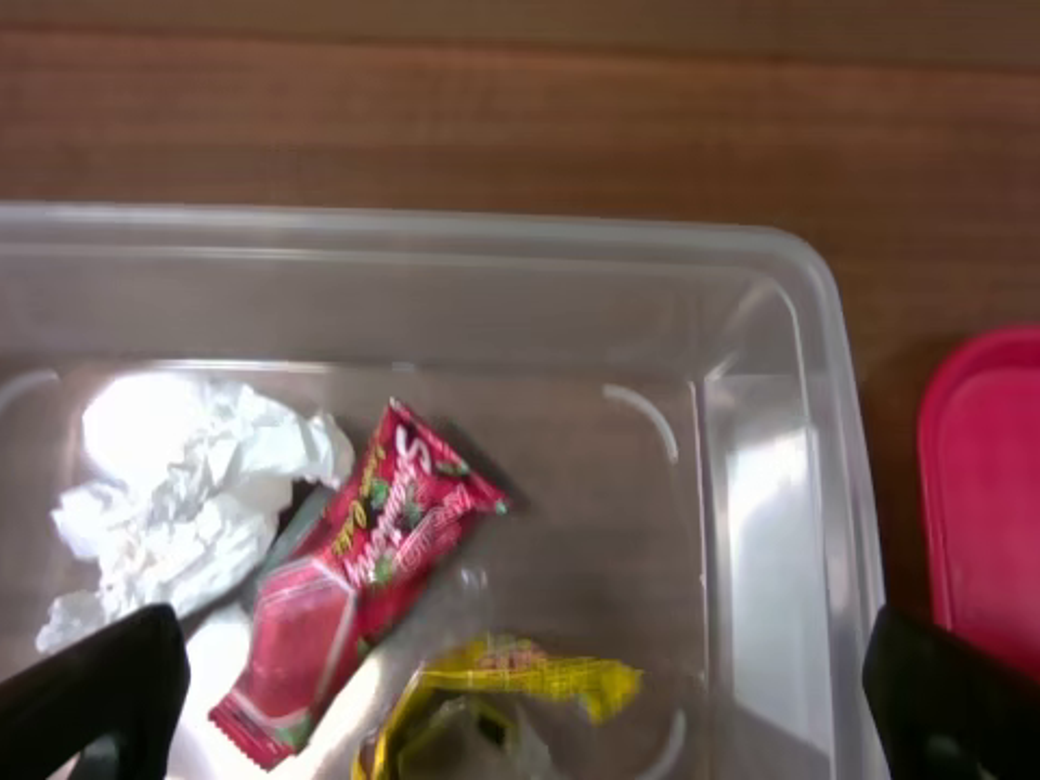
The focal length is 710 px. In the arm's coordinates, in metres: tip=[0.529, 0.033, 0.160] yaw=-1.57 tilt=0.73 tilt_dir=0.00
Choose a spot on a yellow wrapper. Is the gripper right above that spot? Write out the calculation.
Yellow wrapper: at (499, 664)
Spot straight below the gripper: (525, 609)
Gap right in the image ~ -0.007 m
Gap up in the image ~ -0.014 m
Image right, in the arm's axes = (cos(yaw), sin(yaw)) = (cos(-1.57), sin(-1.57)) = (0.001, -1.000)
Image up, in the arm's axes = (-sin(yaw), cos(yaw)) = (1.000, 0.001)
Move = gap right * image right + gap up * image up = -0.007 * (0.001, -1.000) + (-0.014) * (1.000, 0.001) = (-0.014, 0.007) m
Goal = tip + move = (0.529, 0.033) + (-0.014, 0.007) = (0.515, 0.040) m
Length of the move = sqrt((-0.014)**2 + 0.007**2) = 0.016 m
Lined up (within 0.02 m)? 0.016 < 0.02, so yes
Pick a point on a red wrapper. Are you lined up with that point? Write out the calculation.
Red wrapper: at (336, 596)
Spot straight below the gripper: (525, 609)
Gap right in the image ~ -0.061 m
Gap up in the image ~ 0.004 m
Image right, in the arm's axes = (cos(yaw), sin(yaw)) = (cos(-1.57), sin(-1.57)) = (0.001, -1.000)
Image up, in the arm's axes = (-sin(yaw), cos(yaw)) = (1.000, 0.001)
Move = gap right * image right + gap up * image up = -0.061 * (0.001, -1.000) + 0.004 * (1.000, 0.001) = (0.004, 0.061) m
Goal = tip + move = (0.529, 0.033) + (0.004, 0.061) = (0.533, 0.094) m
Length of the move = sqrt(0.004**2 + 0.061**2) = 0.061 m
Lined up (within 0.02 m)? 0.061 >= 0.02, so no
